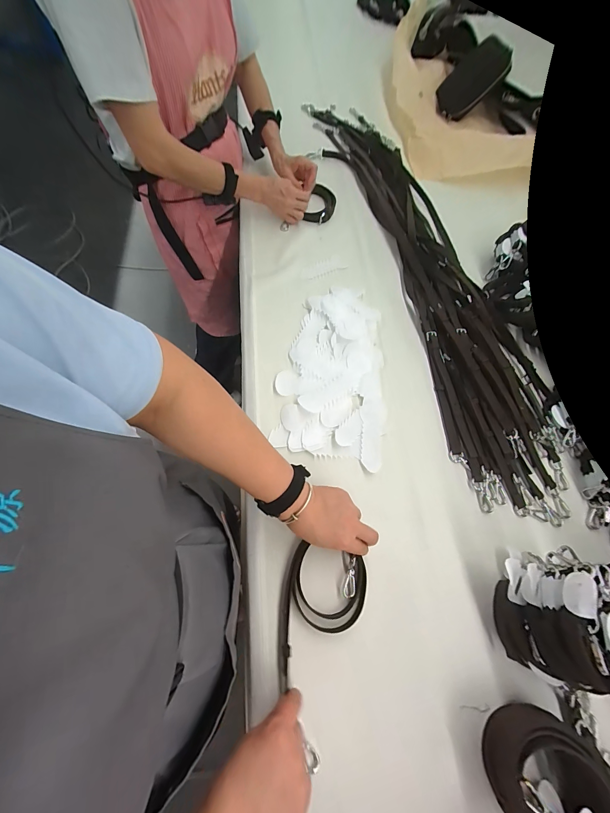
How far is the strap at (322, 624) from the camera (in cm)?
40.2
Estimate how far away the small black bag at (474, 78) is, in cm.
91.3
